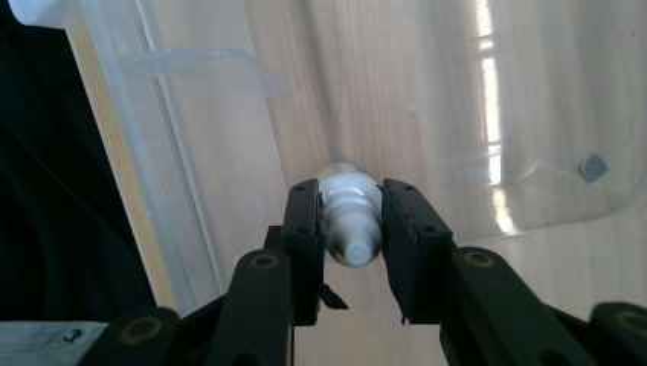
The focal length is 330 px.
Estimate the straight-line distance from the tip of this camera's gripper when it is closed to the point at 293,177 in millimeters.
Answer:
61

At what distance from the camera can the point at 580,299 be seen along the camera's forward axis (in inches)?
6.83

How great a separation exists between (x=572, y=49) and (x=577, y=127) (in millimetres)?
35

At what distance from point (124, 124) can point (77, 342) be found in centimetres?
19.0

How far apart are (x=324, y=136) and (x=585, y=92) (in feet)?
0.40

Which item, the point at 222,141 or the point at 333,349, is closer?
the point at 222,141

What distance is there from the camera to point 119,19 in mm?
156

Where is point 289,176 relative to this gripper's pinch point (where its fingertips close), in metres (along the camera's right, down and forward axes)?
(-0.026, -0.010, 0.055)

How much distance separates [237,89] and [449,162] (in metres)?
0.11

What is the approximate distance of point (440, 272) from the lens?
7.4 centimetres

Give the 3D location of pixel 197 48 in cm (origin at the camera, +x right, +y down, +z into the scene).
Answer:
(-6.0, -6.4, 15.8)

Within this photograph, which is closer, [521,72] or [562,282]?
[521,72]

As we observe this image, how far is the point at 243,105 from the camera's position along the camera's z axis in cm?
16.2

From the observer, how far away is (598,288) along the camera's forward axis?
17.2 centimetres

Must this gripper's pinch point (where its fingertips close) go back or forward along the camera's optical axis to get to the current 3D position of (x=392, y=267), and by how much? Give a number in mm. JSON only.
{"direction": "back", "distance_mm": 24}

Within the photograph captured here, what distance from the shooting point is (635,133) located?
6.10 inches

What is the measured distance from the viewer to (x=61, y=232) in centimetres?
20.1

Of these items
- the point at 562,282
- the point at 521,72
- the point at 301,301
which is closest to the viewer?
the point at 301,301

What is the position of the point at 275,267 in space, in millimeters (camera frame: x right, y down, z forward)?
(-10, 17, 68)

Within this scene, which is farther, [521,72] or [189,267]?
[189,267]

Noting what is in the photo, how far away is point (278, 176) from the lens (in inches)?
6.61

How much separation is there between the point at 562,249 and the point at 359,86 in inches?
5.23

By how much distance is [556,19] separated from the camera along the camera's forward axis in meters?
0.15

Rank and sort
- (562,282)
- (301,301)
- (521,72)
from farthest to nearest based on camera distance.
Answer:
(562,282), (521,72), (301,301)

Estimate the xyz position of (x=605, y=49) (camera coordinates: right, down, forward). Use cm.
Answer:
(12.7, -6.0, 14.8)

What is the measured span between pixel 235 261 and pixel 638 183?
20.5 centimetres

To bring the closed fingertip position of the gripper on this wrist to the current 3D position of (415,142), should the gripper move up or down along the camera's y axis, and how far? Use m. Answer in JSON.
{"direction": "up", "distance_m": 0.026}
